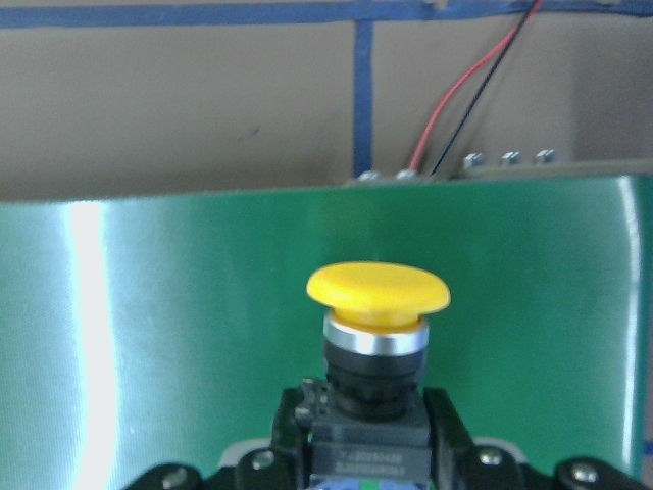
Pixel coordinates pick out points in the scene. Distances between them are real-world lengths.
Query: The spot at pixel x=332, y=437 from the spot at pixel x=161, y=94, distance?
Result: 19 cm
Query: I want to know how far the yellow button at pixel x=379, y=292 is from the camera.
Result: 13 cm
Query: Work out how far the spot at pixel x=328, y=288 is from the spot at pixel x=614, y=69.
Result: 21 cm
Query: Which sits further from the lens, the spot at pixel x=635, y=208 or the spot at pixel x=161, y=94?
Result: The spot at pixel x=161, y=94
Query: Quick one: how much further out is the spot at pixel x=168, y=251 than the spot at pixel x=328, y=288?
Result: 4 cm
